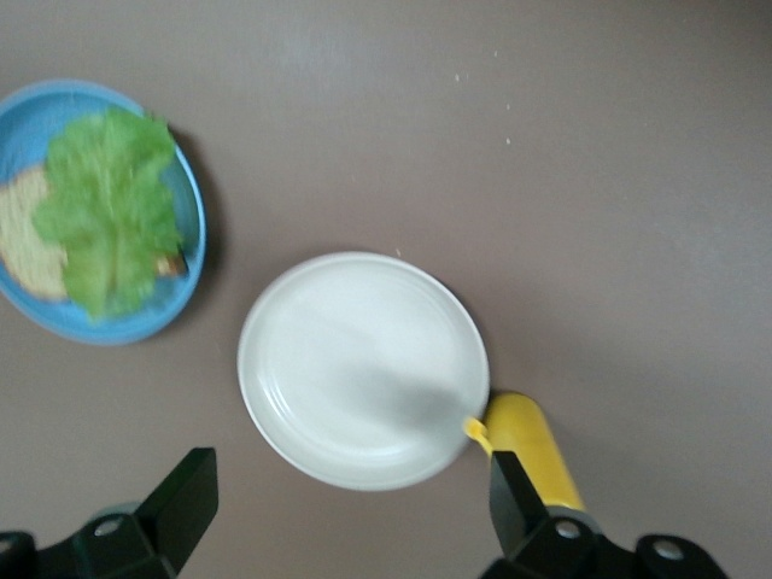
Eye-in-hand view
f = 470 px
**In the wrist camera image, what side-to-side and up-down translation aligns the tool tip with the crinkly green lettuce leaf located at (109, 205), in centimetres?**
left by 19.3 centimetres / up by 10.2 centimetres

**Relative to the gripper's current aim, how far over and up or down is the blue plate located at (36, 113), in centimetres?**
left by 25.5 centimetres / up by 17.2 centimetres

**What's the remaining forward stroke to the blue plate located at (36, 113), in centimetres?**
about 21.2 centimetres

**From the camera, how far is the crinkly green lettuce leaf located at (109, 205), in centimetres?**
about 34.0 centimetres

